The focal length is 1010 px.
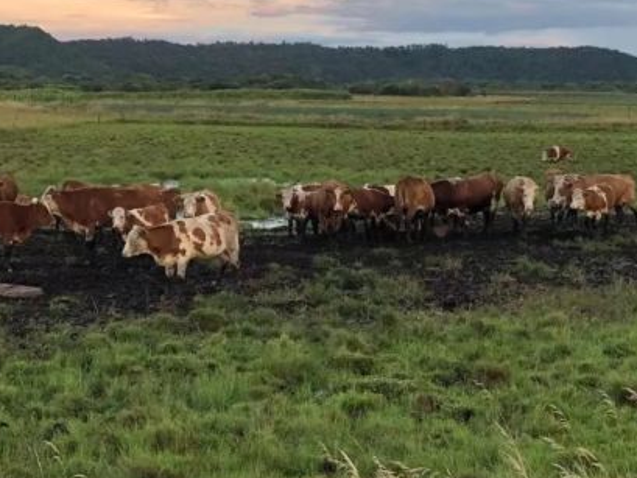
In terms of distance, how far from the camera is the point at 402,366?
35.0ft

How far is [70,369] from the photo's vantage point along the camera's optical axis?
399 inches

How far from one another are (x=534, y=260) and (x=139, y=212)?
700 centimetres

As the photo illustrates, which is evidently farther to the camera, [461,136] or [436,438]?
[461,136]

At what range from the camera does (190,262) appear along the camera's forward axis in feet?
56.9

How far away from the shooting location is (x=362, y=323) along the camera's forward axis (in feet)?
42.5

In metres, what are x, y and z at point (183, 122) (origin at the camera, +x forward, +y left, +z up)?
(64.31, 8.68, 7.49)

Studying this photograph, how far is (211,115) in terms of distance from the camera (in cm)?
7206

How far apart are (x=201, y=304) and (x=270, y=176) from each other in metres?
20.0

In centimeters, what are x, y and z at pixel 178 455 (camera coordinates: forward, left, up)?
(771, 107, -166)

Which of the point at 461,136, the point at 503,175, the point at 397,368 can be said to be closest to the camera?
the point at 397,368

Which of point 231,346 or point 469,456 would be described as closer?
point 469,456

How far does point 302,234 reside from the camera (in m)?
20.9

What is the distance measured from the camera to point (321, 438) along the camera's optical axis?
8.28m

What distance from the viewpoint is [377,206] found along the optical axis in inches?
832

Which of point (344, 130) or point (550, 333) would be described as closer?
point (550, 333)

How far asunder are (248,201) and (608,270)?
11044 mm

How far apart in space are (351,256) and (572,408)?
960 cm

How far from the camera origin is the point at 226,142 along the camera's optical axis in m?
48.0

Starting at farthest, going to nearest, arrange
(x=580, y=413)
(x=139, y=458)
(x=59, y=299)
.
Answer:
(x=59, y=299) > (x=580, y=413) > (x=139, y=458)

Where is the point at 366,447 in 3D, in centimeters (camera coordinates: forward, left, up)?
(792, -37, -162)

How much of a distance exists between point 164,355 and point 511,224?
1407 centimetres

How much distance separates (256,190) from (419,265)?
35.0 ft
